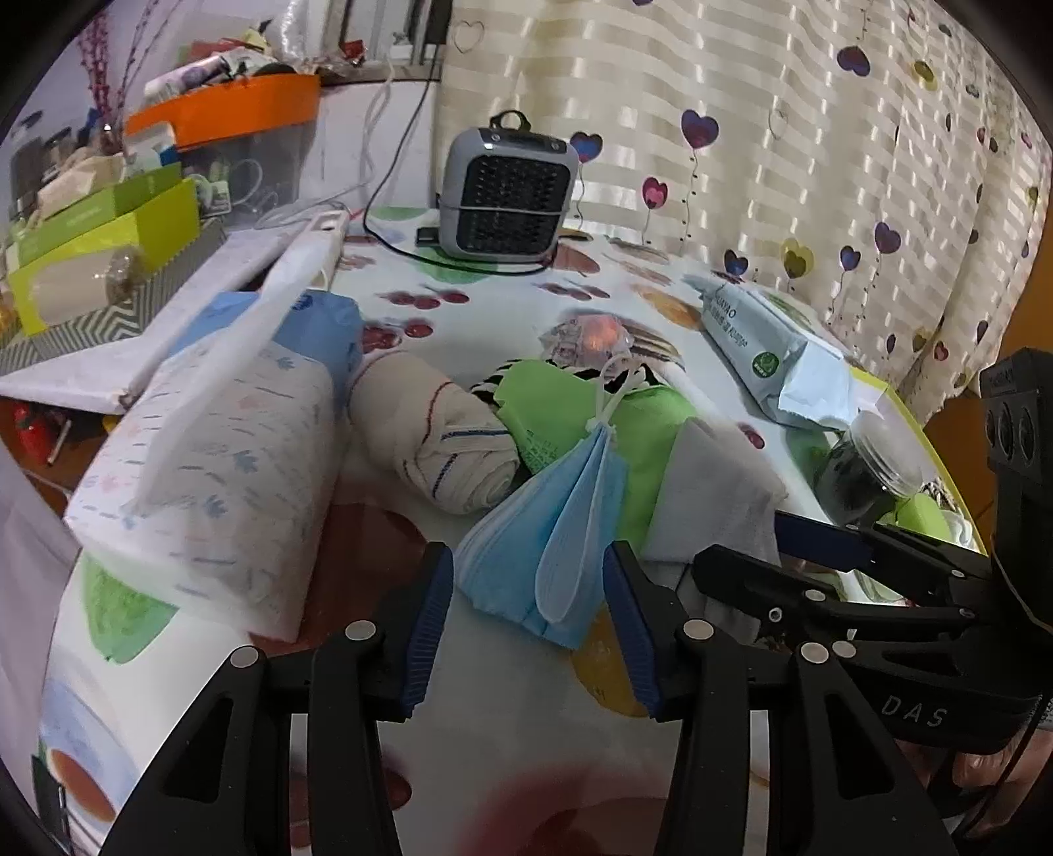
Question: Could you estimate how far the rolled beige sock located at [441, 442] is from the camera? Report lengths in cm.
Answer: Looks like 14.6 cm.

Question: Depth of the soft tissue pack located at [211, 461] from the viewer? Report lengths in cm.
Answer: The soft tissue pack located at [211, 461] sits about 8.9 cm away.

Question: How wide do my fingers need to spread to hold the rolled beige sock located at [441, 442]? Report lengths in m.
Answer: Around 0.044 m across.

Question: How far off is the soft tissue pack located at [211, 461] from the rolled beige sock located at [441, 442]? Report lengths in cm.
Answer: 8.1 cm

